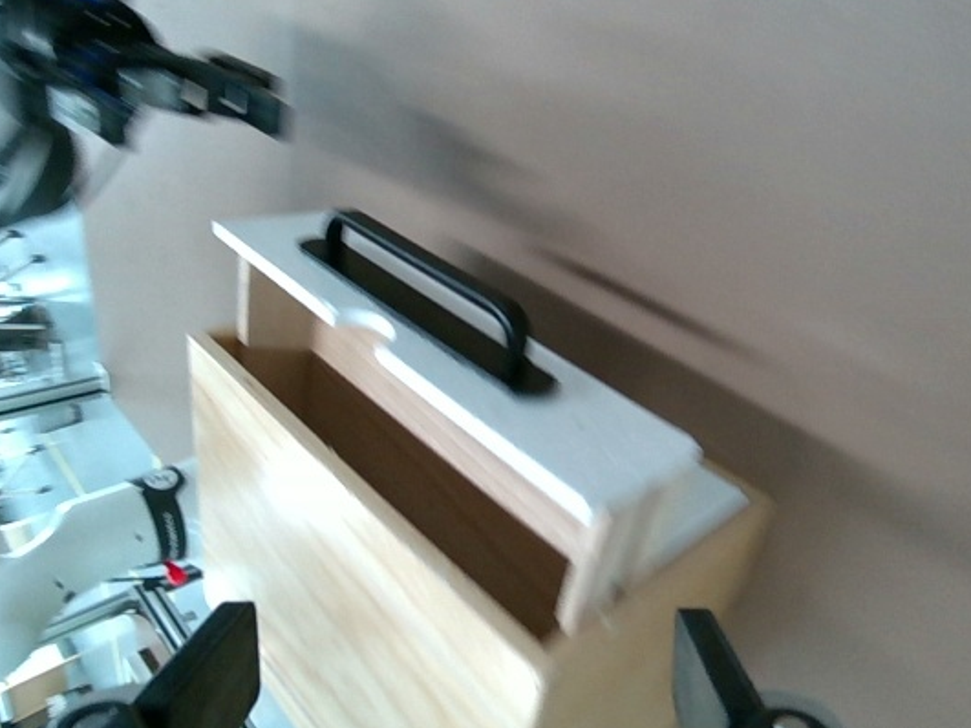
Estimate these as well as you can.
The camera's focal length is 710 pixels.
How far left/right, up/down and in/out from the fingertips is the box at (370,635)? Left: 6.7 centimeters, down: 11.1 centimeters, forward: 20.5 centimeters.
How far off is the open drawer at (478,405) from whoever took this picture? 29.6 centimeters.
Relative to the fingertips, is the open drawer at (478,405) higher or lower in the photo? Higher.
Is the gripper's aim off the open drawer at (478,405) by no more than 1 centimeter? No.
